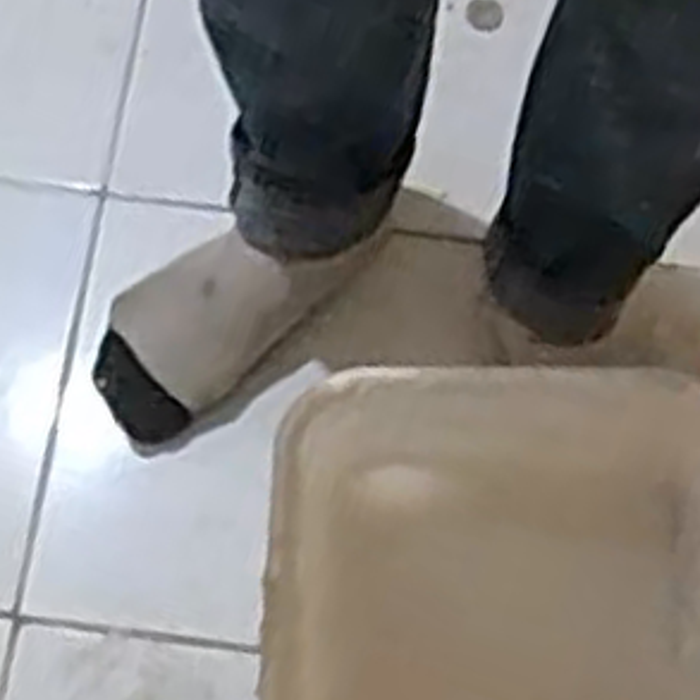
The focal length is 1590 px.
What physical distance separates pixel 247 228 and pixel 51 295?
153 millimetres

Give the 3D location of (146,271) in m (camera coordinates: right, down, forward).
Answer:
(-0.131, -0.050, 1.029)

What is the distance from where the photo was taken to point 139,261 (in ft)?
3.390

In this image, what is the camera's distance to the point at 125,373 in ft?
3.263

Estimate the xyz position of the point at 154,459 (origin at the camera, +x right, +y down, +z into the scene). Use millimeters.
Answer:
(-123, 69, 994)

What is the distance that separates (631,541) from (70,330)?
668mm

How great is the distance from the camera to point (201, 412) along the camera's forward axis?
992 millimetres

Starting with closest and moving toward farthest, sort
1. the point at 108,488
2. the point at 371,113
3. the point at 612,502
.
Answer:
the point at 612,502 → the point at 371,113 → the point at 108,488

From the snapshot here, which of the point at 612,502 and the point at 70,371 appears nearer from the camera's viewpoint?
the point at 612,502

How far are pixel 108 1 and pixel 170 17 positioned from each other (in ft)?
0.145

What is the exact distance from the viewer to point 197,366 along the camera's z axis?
991 millimetres

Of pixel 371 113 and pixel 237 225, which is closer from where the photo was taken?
pixel 371 113

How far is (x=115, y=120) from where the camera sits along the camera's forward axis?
1095 millimetres

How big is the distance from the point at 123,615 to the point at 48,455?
0.115 m

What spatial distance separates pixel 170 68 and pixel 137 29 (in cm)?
3.6

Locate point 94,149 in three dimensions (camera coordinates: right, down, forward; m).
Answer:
(-0.173, -0.135, 1.089)

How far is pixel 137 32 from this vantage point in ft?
3.665

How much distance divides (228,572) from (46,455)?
140 millimetres

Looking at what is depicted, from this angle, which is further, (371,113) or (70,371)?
(70,371)

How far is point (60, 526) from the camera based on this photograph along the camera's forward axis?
97.9 cm

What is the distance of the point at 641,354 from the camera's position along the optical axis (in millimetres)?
1004

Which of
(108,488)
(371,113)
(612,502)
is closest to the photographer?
(612,502)

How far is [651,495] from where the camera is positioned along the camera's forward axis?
415 millimetres
